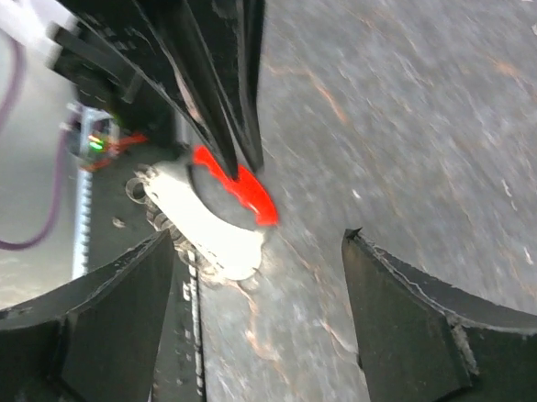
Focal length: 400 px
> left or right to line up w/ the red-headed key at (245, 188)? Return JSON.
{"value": "left"}
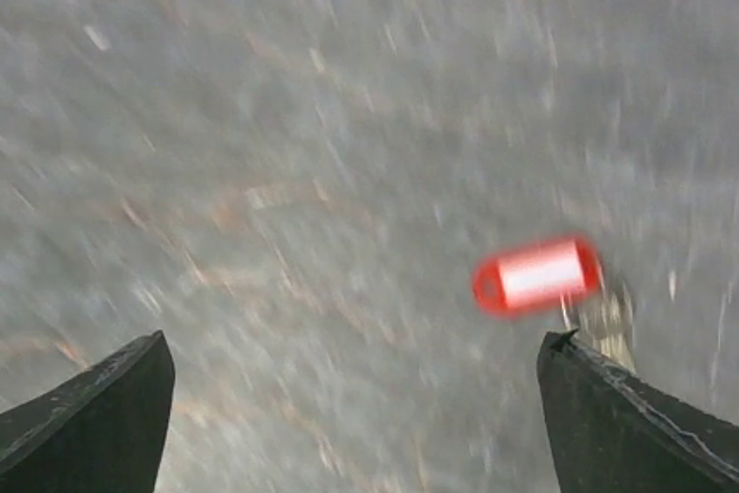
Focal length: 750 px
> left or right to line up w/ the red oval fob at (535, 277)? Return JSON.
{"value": "right"}
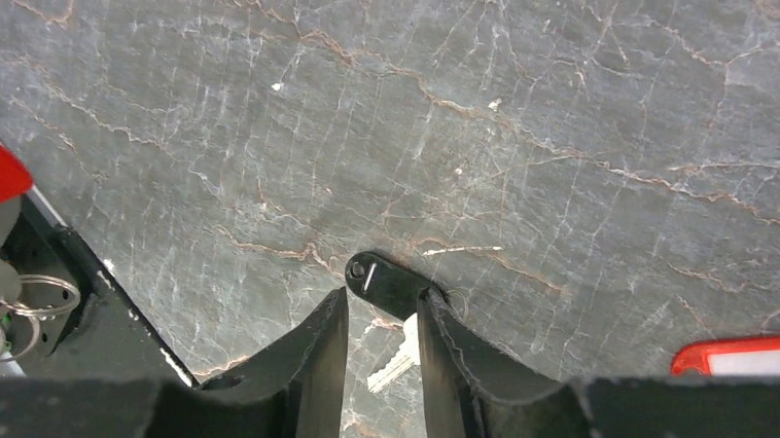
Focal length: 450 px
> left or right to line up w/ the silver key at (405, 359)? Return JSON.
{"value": "right"}
